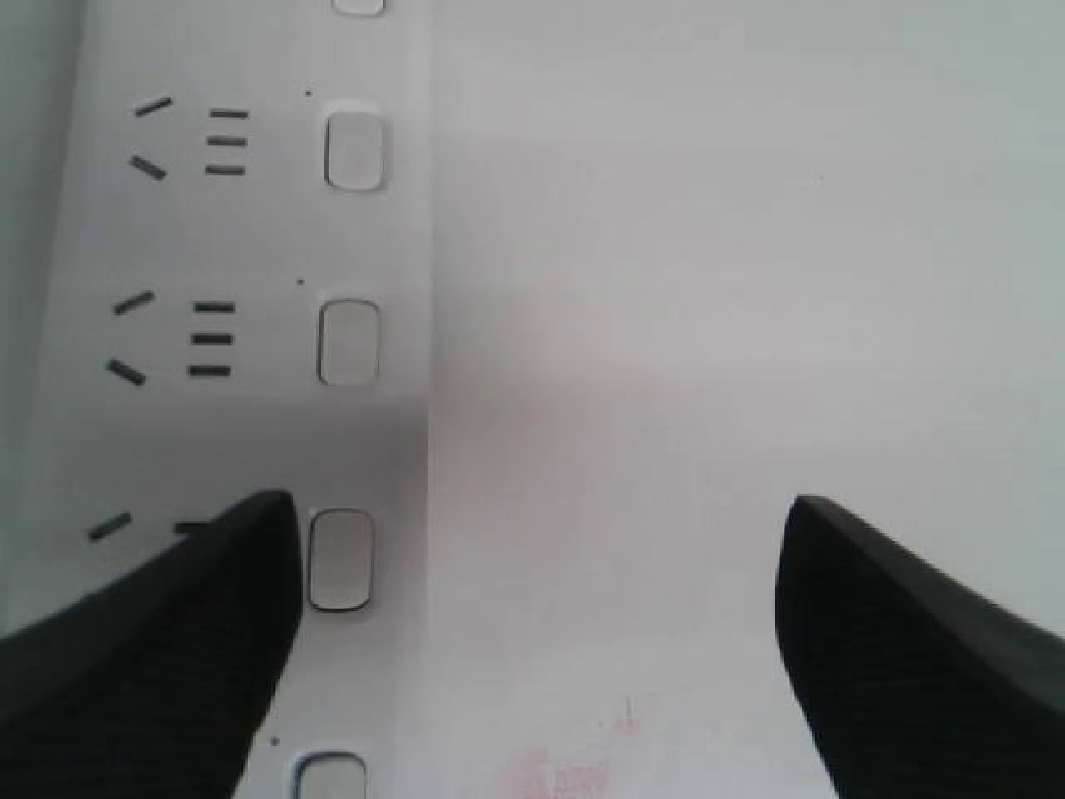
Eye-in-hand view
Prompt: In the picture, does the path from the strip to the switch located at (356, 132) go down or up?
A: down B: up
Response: B: up

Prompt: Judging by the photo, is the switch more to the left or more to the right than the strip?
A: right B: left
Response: A: right

